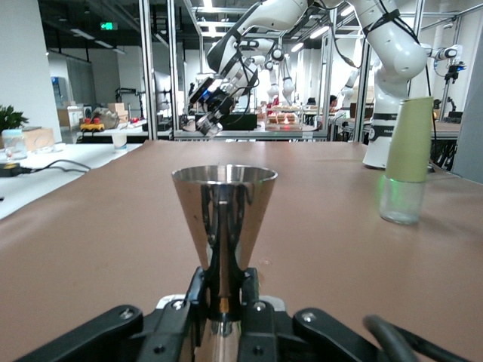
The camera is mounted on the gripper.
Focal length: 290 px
(1) If a tool sweeps the cup rightward in the camera image, does the cup get closer to the conical steel jigger?
A) no B) yes
Solution: B
(2) Would a hand coming straight in from the left edge of the frame pass the cup's horizontal position before reaching the tall yellow-green bottle near x=406, y=169's?
A) yes B) no
Solution: A
(3) Assuming they are the same real size, which would fill less of this camera's frame, the conical steel jigger or the tall yellow-green bottle near x=406, y=169?
A) the tall yellow-green bottle B) the conical steel jigger
Solution: A
(4) Turning the picture a quarter turn clockwise, is the conical steel jigger then below or above the tall yellow-green bottle near x=406, y=169?
A) below B) above
Solution: B
(5) Would the conical steel jigger need a longer hook than the cup to pull it in to the camera?
A) yes B) no
Solution: B
